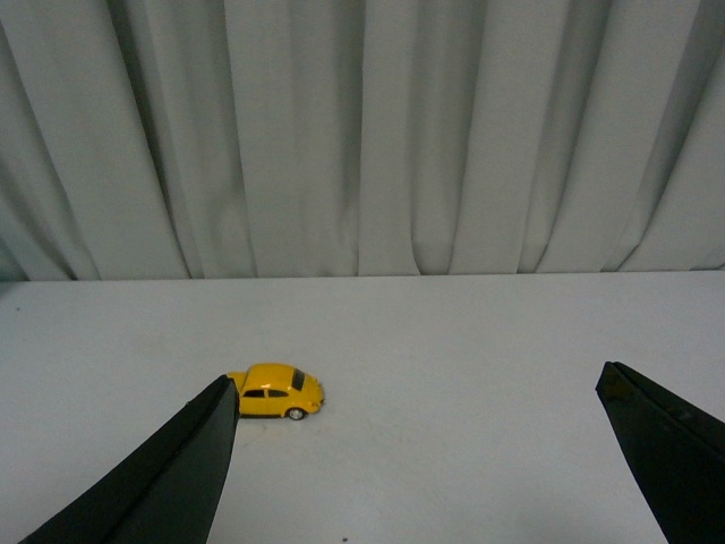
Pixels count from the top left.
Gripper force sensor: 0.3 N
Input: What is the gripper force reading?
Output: 0.3 N
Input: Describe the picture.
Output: A small yellow toy car sits on a white surface in front of a pale grey curtain, with two dark gripper fingers at the lower edges.
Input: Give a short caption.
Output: Yellow toy car on a white table
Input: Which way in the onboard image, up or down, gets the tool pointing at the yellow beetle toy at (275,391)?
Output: down
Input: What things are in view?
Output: A yellow toy car, a white surface, a grey curtain and two dark gripper fingers.
